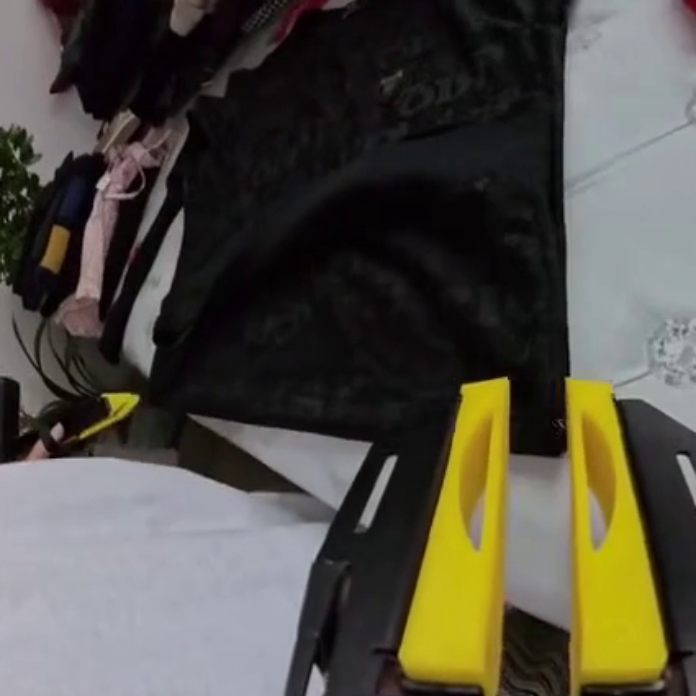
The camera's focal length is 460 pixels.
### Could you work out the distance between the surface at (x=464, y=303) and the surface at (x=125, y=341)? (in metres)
0.725 m.

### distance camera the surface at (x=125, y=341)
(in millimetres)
807 mm.

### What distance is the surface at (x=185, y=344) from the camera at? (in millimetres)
529 mm.

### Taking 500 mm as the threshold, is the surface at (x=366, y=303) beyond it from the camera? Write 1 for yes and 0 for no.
0

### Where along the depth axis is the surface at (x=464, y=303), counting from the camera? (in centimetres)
25.1 cm.

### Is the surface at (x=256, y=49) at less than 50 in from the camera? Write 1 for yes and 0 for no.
1

